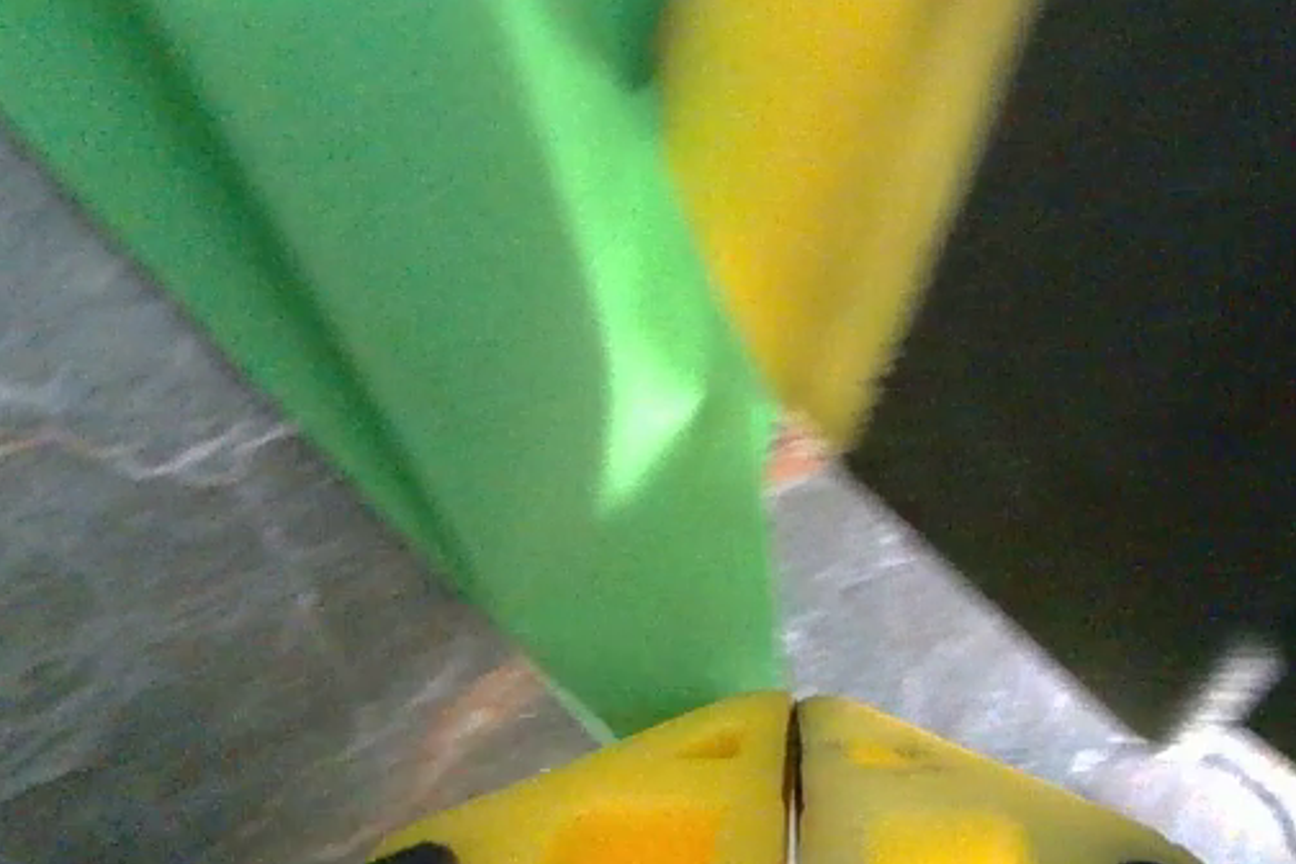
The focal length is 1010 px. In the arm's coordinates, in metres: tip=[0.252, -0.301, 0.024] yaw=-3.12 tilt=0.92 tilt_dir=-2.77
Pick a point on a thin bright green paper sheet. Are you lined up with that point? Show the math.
Thin bright green paper sheet: at (315, 16)
Spot straight below the gripper: (703, 713)
Offset right in the image ≈ -0.034 m
Offset up in the image ≈ 0.063 m
Image right, in the arm's axes = (cos(yaw), sin(yaw)) = (cos(-3.12), sin(-3.12)) = (-1.000, -0.022)
Image up, in the arm's axes = (-sin(yaw), cos(yaw)) = (0.022, -1.000)
Move = offset right × image right + offset up × image up = -0.034 × (-1.000, -0.022) + 0.063 × (0.022, -1.000) = (0.035, -0.062) m
New position = tip + move = (0.252, -0.301) + (0.035, -0.062) = (0.287, -0.363) m
Length of the move = √(0.035² + (-0.062)²) = 0.071 m
Lined up (within 0.02 m)? 0.071 ≥ 0.02, so no
